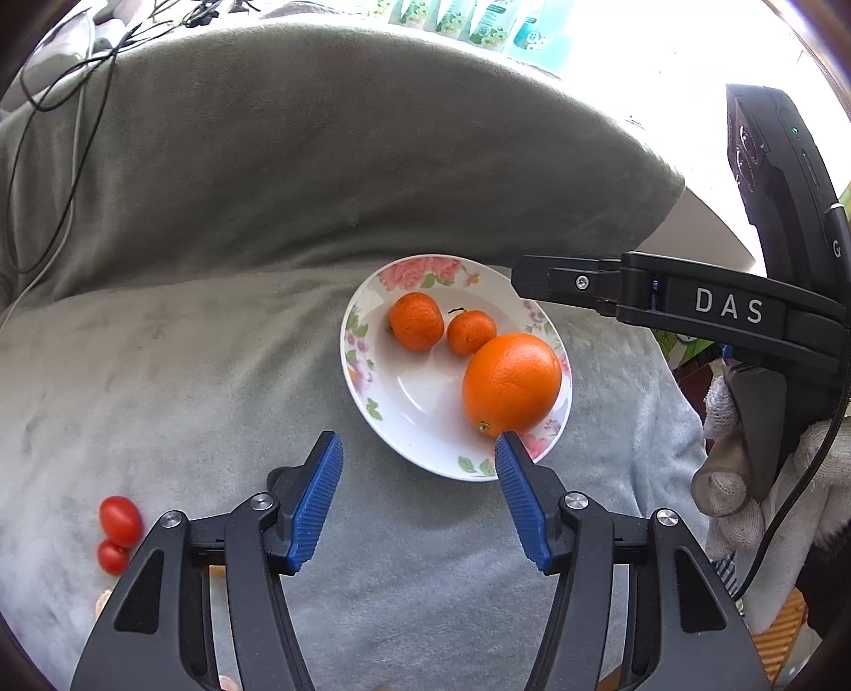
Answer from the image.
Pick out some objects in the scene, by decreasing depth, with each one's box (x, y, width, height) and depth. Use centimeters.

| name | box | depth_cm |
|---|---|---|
| green white plastic packet | [652, 329, 61, 41] | 58.0 |
| white floral plate | [340, 255, 232, 227] | 22.0 |
| large orange | [462, 333, 100, 104] | 18.5 |

